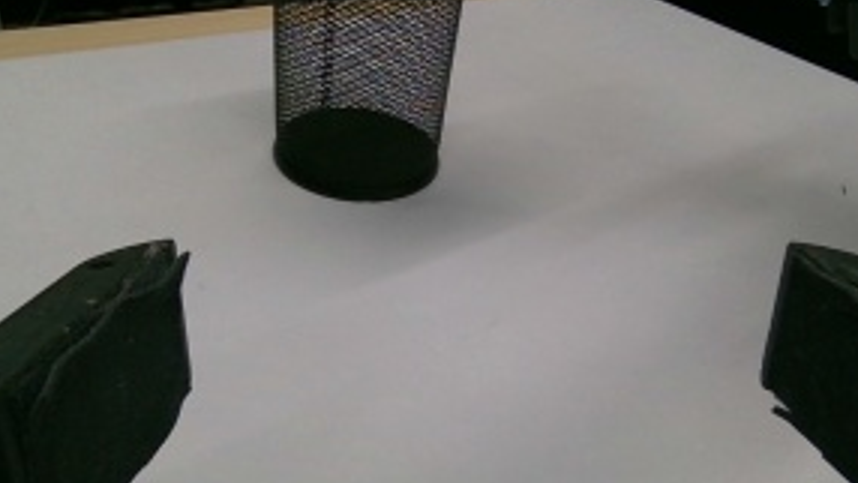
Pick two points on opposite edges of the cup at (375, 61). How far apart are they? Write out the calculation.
True size ≈ 7.5 cm
Opposite edges: (277, 61), (451, 61)
Size in the image = 451 - 277 = 174 px
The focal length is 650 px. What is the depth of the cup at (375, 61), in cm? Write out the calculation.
Distance from the camera = focal length · true size / size in the image = 650 · 7.5 / 174 = 28.0 cm
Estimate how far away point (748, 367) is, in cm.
25.5
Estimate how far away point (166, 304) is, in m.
0.085
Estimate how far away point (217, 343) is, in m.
0.226
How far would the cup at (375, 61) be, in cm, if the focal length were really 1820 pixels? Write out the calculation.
Distance from the camera = focal length · true size / size in the image = 1820 · 7.5 / 174 = 78.4 cm
